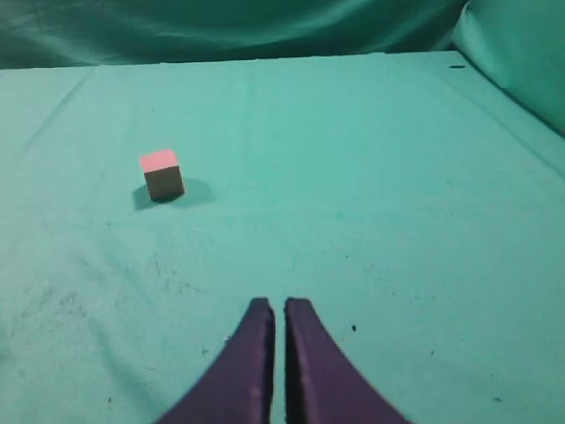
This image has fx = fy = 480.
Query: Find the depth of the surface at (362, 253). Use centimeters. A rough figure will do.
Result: I'd estimate 36 cm.
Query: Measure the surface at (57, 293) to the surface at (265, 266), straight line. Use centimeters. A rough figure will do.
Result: roughly 15 cm
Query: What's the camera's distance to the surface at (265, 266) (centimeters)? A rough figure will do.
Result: Approximately 35 cm.
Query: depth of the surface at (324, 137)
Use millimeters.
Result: Somewhere near 499 mm.
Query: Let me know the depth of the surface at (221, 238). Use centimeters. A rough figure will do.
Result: I'd estimate 38 cm.
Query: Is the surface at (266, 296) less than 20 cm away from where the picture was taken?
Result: no
